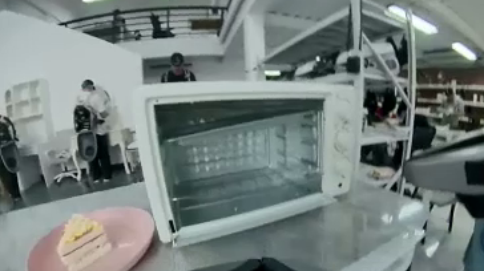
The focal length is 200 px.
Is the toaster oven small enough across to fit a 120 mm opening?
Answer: No
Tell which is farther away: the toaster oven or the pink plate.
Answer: The toaster oven
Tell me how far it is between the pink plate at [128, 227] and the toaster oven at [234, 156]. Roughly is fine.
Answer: About 333 mm
